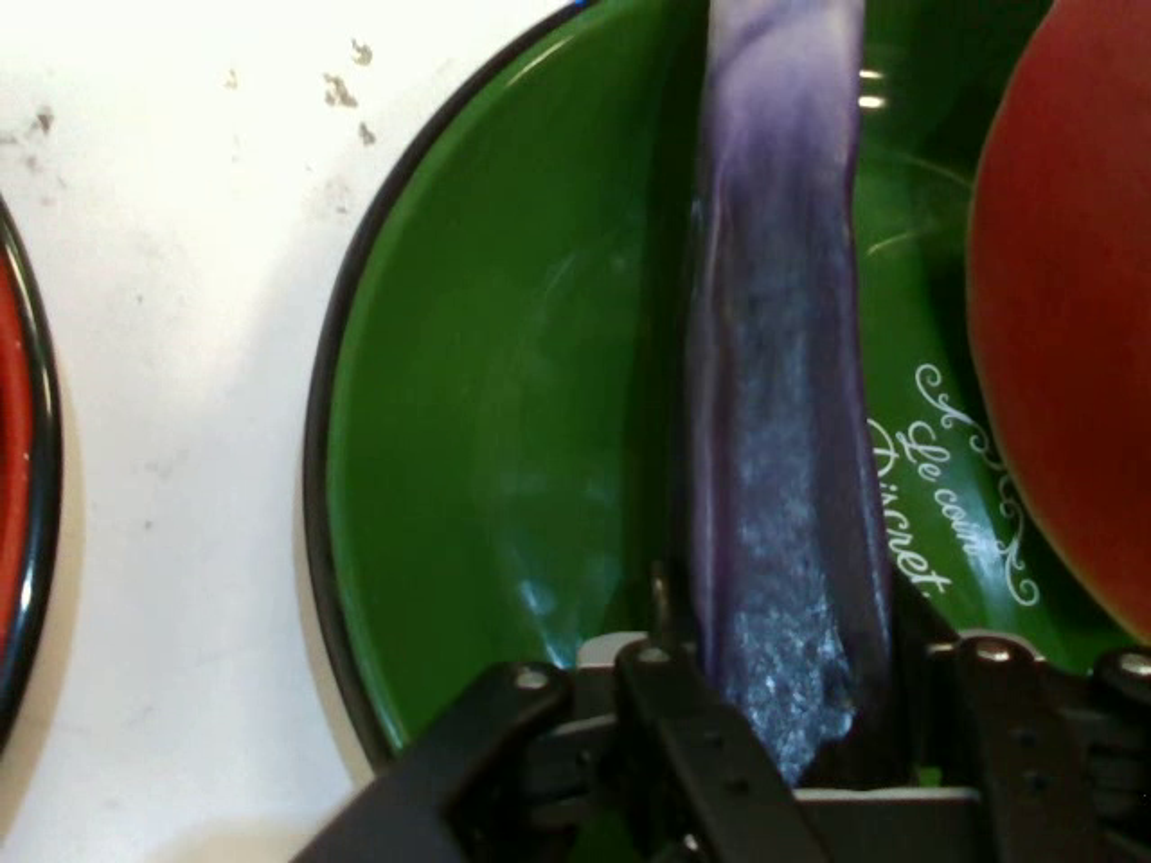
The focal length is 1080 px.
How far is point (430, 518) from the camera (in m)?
0.201
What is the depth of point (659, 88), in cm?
22.9
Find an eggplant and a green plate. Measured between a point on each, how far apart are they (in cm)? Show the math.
Eggplant: at (785, 534), depth ≈ 16.6 cm
Green plate: at (497, 378), depth ≈ 21.9 cm
Gap across the image ≈ 5.5 cm
Depth gap = 21.9 - 16.6 = 5.3 cm
Straight-line distance = sqrt(gap across the image^2 + depth gap^2) = sqrt(5.5^2 + 5.3^2) = 7.6 cm
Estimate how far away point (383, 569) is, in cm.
18.7
